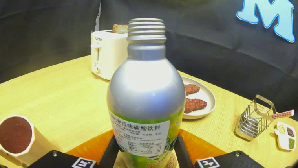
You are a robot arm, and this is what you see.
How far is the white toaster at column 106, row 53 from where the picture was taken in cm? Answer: 37.7 cm
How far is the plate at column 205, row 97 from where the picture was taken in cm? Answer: 35.7 cm
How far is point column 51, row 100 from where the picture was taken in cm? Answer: 29.9 cm
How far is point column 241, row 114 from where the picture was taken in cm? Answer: 28.3 cm
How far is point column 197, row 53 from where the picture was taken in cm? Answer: 55.6 cm
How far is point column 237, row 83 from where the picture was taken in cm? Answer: 48.5 cm
